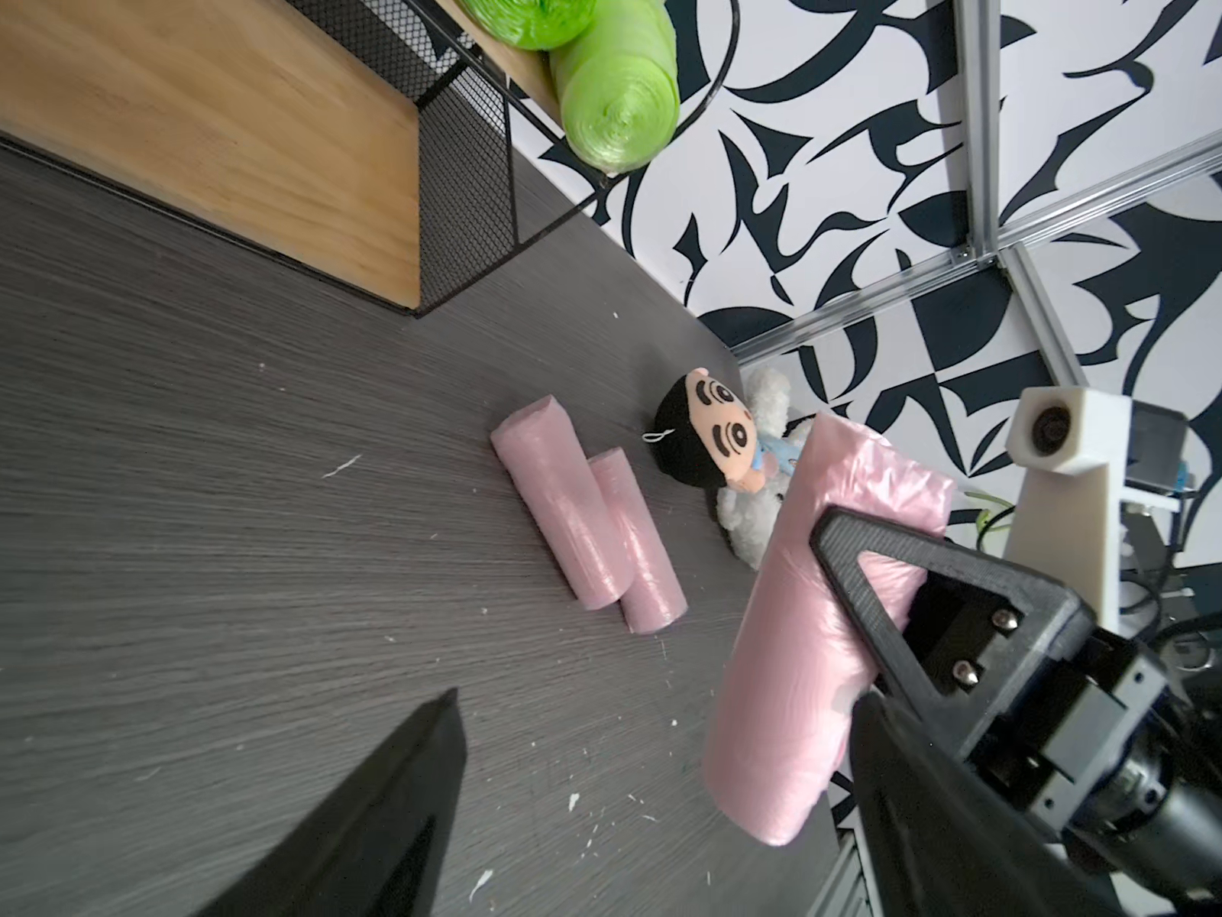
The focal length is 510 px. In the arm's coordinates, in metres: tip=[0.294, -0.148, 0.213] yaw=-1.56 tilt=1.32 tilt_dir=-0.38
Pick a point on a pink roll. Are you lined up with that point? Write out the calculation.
Pink roll: at (799, 670)
Going straight down, the gripper lands at: (189, 789)
Offset right in the picture ~ 0.098 m
Offset up in the picture ~ 0.031 m
Picture right, in the arm's axes = (cos(yaw), sin(yaw)) = (cos(-1.56), sin(-1.56)) = (0.011, -1.000)
Picture up, in the arm's axes = (-sin(yaw), cos(yaw)) = (1.000, 0.011)
Move = offset right * picture right + offset up * picture up = 0.098 * (0.011, -1.000) + 0.031 * (1.000, 0.011) = (0.032, -0.098) m
New position = tip + move = (0.294, -0.148) + (0.032, -0.098) = (0.326, -0.246) m
Length of the move = sqrt(0.032**2 + (-0.098)**2) = 0.103 m
Lined up (within 0.02 m)? 0.103 >= 0.02, so no
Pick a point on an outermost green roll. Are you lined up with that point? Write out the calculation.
Outermost green roll: at (544, 30)
Going straight down, the gripper lands at: (189, 789)
Offset right in the picture ~ -0.055 m, ignoring height (the point only appears right of the landing spot because of the viewpoint)
Offset up in the picture ~ 0.201 m
Picture right, in the arm's axes = (cos(yaw), sin(yaw)) = (cos(-1.56), sin(-1.56)) = (0.011, -1.000)
Picture up, in the arm's axes = (-sin(yaw), cos(yaw)) = (1.000, 0.011)
Move = offset right * picture right + offset up * picture up = -0.055 * (0.011, -1.000) + 0.201 * (1.000, 0.011) = (0.200, 0.057) m
New position = tip + move = (0.294, -0.148) + (0.200, 0.057) = (0.494, -0.091) m
Length of the move = sqrt(0.200**2 + 0.057**2) = 0.208 m
Lined up (within 0.02 m)? 0.208 >= 0.02, so no
